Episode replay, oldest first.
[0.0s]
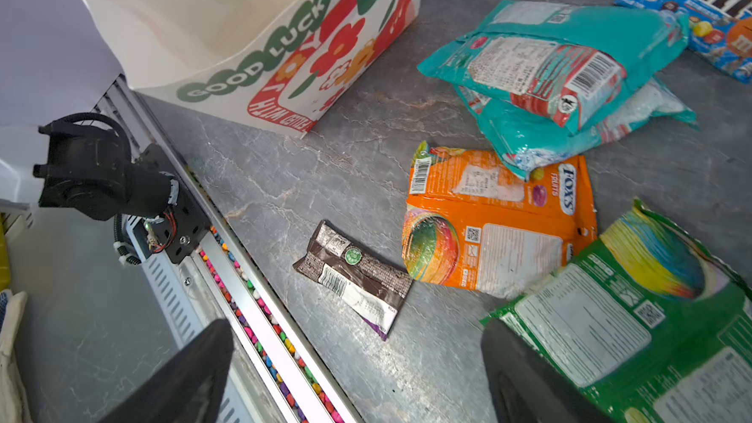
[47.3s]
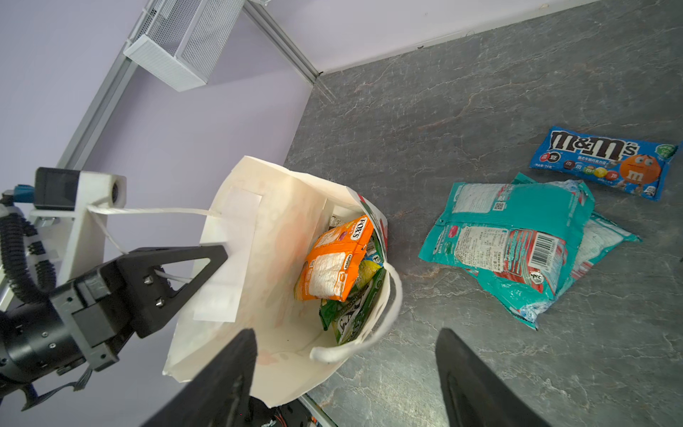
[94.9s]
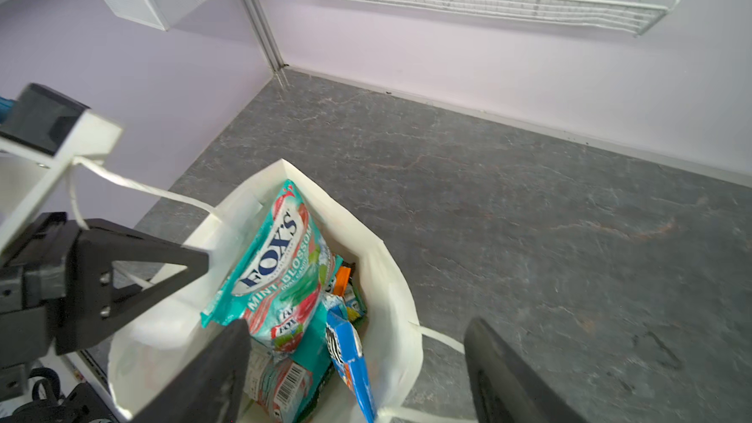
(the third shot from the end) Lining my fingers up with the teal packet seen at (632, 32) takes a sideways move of 20.8cm right.
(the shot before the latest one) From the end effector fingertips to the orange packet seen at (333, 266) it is 19.9cm.
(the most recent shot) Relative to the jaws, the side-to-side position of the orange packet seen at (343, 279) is 1.1cm left.
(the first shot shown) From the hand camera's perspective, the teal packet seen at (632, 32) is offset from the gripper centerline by 7.9cm up.
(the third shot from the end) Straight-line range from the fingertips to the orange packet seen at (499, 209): 18.9cm.
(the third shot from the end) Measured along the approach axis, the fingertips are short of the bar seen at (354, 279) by 14.1cm.
